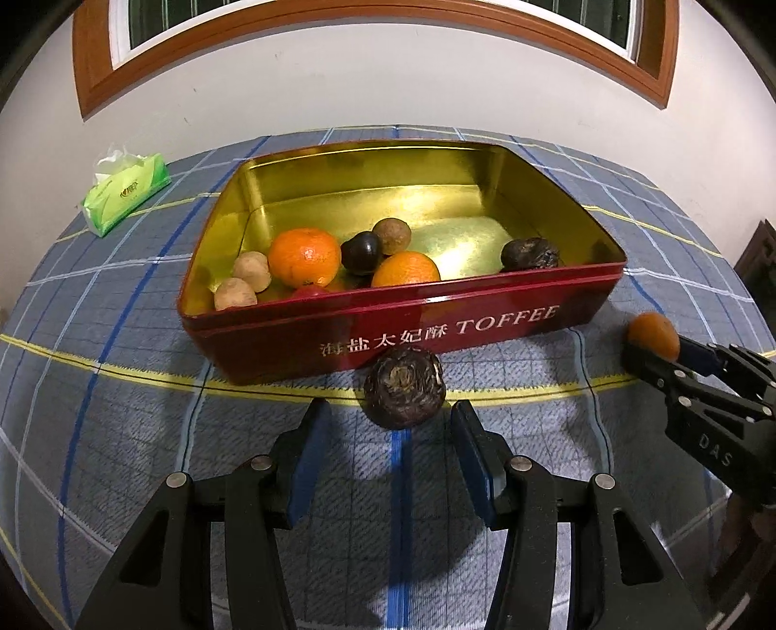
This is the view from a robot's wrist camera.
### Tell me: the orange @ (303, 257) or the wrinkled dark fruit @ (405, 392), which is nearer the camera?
wrinkled dark fruit

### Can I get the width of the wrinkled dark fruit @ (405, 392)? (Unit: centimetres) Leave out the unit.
3.3

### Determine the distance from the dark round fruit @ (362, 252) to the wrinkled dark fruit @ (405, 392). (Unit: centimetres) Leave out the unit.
8.8

